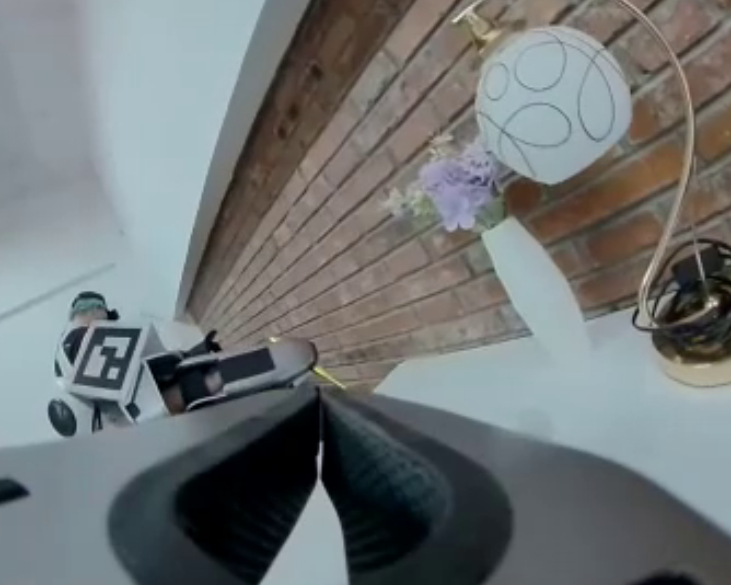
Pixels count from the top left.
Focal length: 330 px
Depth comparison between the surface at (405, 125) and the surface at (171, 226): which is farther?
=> the surface at (171, 226)
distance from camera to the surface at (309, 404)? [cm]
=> roughly 10.3 cm
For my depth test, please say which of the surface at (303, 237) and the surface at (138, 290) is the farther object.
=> the surface at (138, 290)
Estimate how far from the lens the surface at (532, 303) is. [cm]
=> roughly 41.9 cm
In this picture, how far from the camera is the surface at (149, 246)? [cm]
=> roughly 179.3 cm
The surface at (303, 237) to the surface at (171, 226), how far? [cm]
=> roughly 75.3 cm
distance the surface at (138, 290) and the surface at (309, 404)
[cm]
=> roughly 300.9 cm
